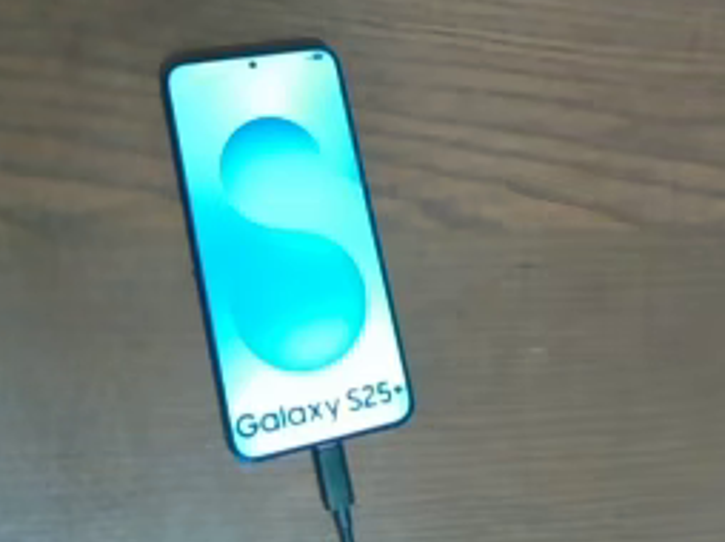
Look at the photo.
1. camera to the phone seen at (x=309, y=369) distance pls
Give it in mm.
357 mm
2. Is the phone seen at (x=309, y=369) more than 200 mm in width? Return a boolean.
false
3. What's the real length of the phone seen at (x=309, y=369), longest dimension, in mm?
159 mm
